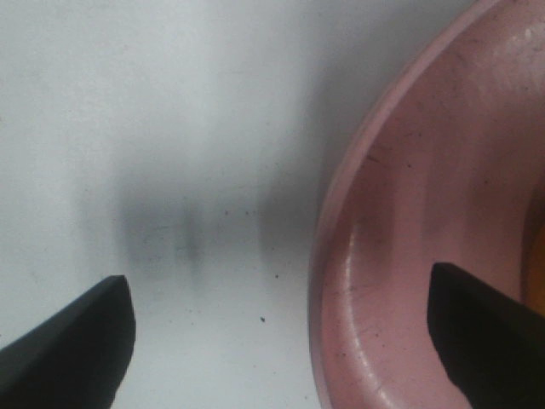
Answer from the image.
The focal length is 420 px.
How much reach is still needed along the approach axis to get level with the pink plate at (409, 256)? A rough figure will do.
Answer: 3 cm forward.
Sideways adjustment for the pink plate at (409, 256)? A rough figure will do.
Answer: 4 cm right, roughly.
